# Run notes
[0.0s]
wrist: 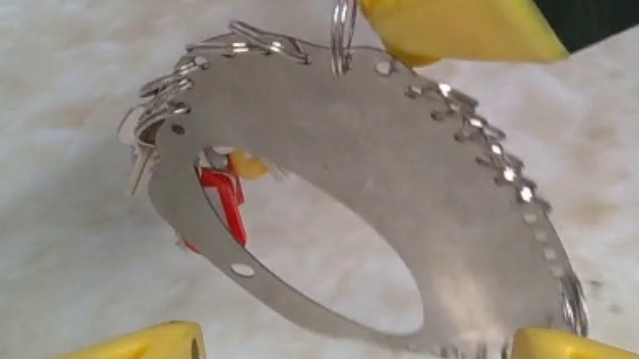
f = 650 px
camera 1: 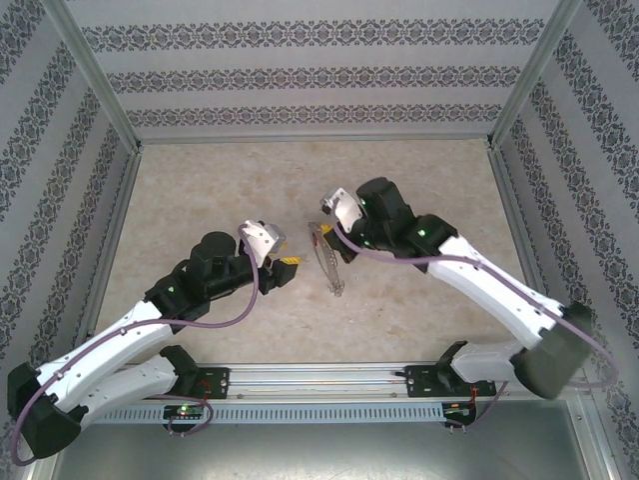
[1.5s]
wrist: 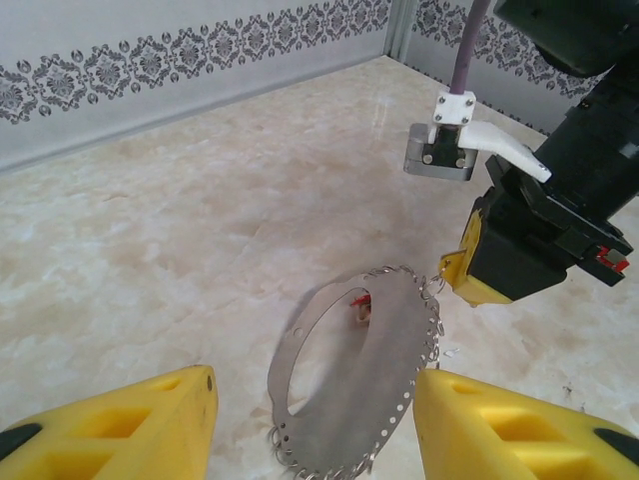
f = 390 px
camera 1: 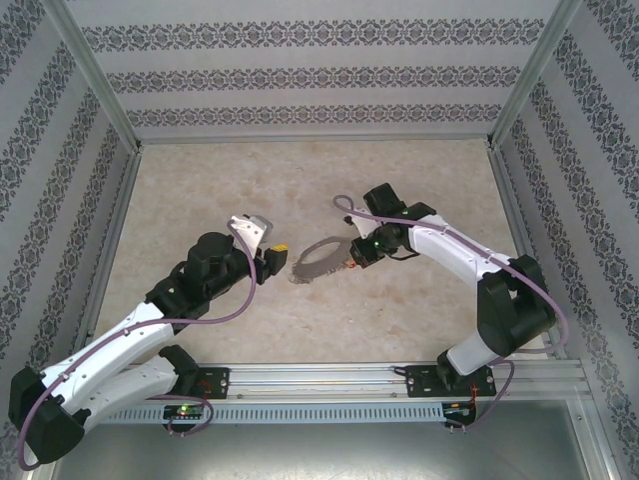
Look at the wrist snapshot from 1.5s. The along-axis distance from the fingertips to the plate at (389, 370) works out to 15.1cm.
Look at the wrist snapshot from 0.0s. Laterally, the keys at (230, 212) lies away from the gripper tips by 4.1cm left.
